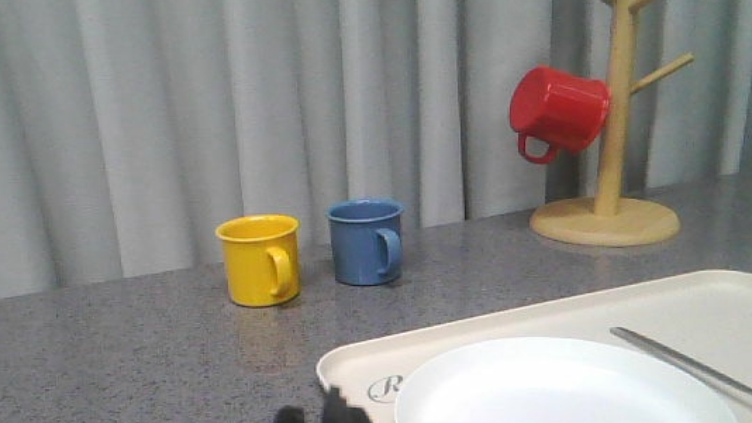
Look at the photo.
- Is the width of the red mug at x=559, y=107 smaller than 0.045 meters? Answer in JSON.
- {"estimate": false}
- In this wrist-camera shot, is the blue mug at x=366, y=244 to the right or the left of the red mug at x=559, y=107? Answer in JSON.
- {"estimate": "left"}
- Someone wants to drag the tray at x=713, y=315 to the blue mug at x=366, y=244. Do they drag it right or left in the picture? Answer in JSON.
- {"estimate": "left"}
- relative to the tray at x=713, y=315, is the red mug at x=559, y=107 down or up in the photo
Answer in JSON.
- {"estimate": "up"}
